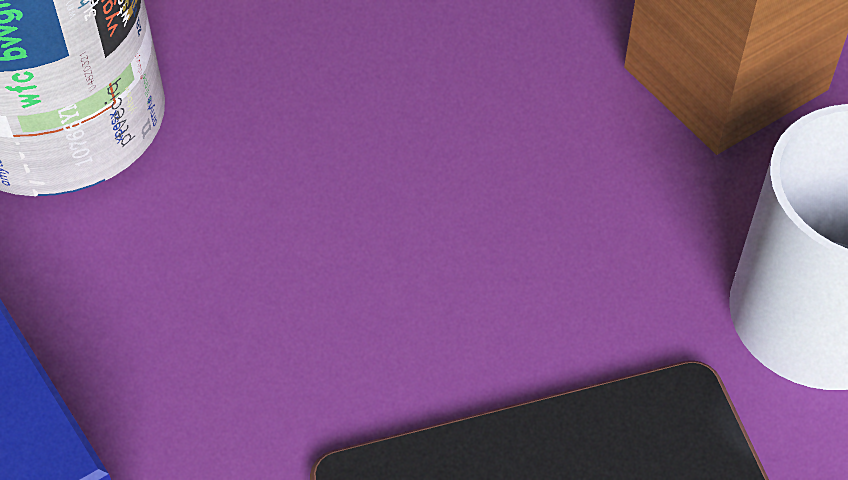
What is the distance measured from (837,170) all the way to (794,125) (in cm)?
4.0

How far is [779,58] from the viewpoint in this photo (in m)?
0.534

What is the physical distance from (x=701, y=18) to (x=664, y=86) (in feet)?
0.159

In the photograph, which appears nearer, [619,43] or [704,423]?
[704,423]

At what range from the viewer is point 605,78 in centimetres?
58.7

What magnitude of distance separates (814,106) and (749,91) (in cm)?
5.3

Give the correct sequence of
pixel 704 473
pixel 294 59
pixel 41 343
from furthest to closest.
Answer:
pixel 294 59 → pixel 41 343 → pixel 704 473

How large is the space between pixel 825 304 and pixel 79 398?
0.257 metres

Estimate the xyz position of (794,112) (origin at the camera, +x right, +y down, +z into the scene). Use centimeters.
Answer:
(15.1, -5.2, 57.6)

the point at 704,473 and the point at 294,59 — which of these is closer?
the point at 704,473

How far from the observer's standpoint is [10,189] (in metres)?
0.542

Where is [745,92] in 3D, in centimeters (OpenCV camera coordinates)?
(12.2, -5.6, 53.7)

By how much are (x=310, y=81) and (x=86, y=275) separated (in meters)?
0.126

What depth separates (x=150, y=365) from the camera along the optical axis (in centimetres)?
50.6

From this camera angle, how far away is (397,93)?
0.583 meters

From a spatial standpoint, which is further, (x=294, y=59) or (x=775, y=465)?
(x=294, y=59)

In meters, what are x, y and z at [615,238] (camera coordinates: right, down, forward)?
(0.073, -0.001, 0.539)

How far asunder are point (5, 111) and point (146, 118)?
6.1 centimetres

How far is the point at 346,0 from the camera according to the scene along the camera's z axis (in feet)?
2.016

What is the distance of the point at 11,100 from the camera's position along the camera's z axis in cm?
49.9

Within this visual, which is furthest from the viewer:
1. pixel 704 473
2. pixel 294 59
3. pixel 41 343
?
pixel 294 59

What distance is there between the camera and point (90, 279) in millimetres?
528

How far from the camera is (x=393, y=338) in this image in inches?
20.17
